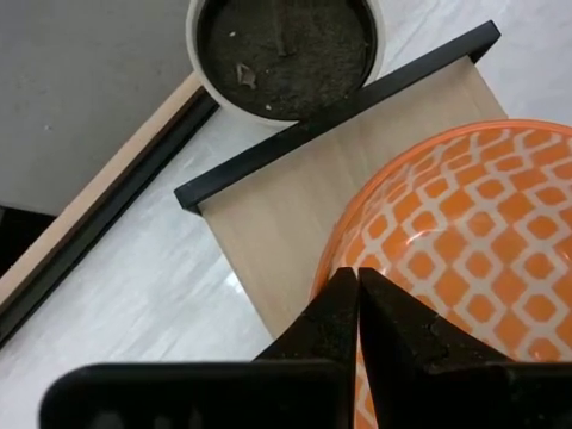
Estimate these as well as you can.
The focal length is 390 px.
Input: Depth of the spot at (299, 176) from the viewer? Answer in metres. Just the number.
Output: 0.235
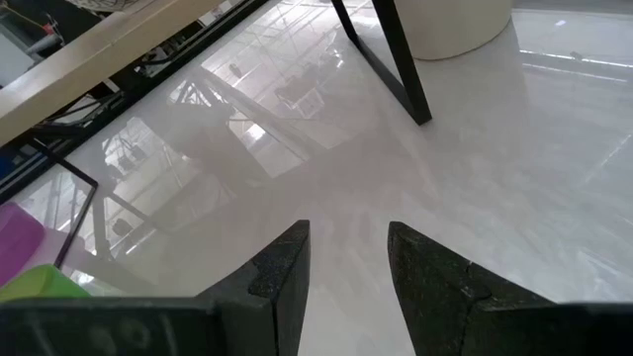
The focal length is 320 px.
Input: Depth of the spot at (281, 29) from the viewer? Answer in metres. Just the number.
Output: 0.546
